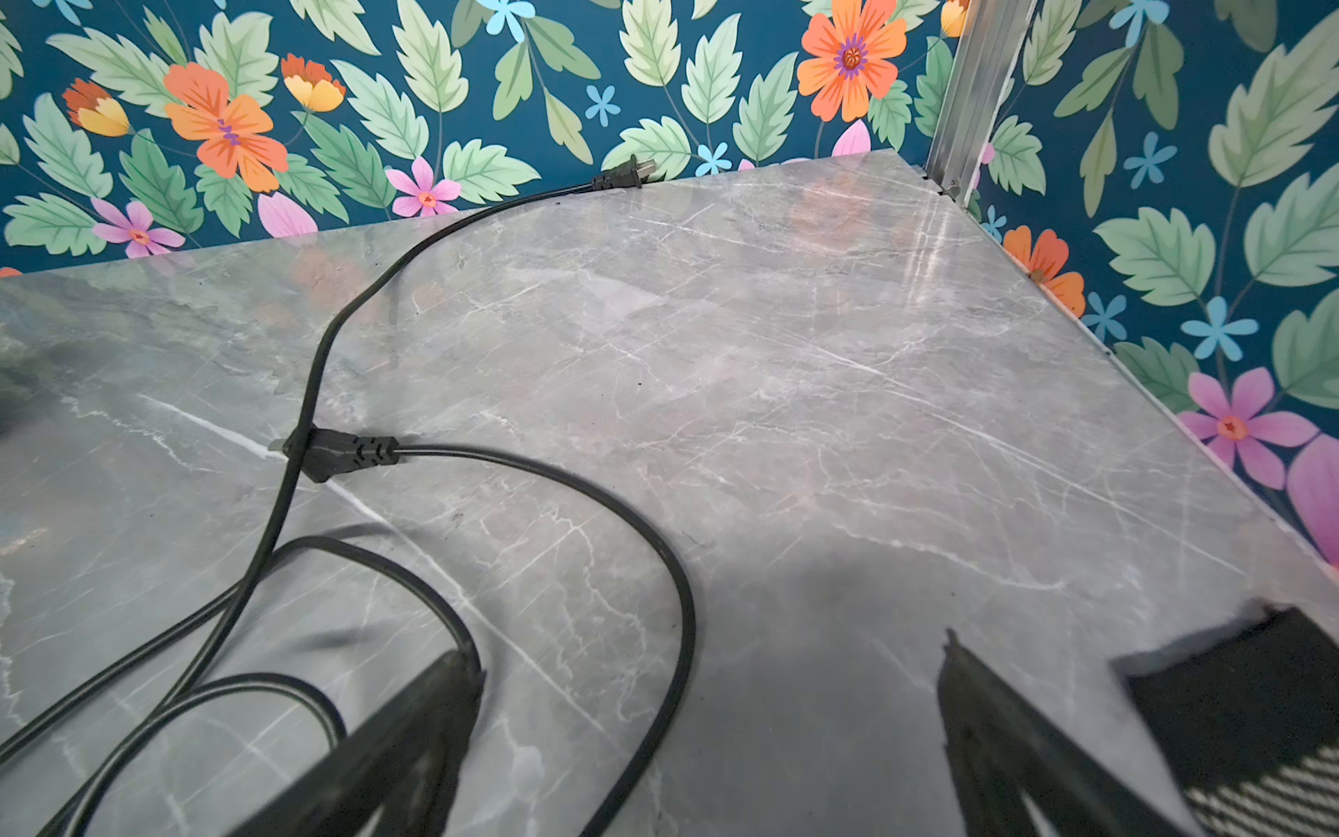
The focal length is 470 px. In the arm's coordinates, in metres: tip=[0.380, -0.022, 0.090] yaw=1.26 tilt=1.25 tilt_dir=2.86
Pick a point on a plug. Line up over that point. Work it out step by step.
Plug: at (630, 172)
Going straight down, the gripper lands at: (712, 761)
Error right in the image ≈ -0.060 m
Error up in the image ≈ 0.382 m
Image right, in the arm's axes = (cos(yaw), sin(yaw)) = (cos(1.26), sin(1.26)) = (0.306, 0.952)
Image up, in the arm's axes = (-sin(yaw), cos(yaw)) = (-0.952, 0.306)
Move = error right · image right + error up · image up = -0.060 · (0.306, 0.952) + 0.382 · (-0.952, 0.306) = (-0.382, 0.060) m
Target = tip + move = (0.380, -0.022) + (-0.382, 0.060) = (-0.002, 0.038) m
Length of the move = √((-0.382)² + 0.060²) = 0.387 m
Lined up already (within 0.02 m)? 0.387 ≥ 0.02, so no
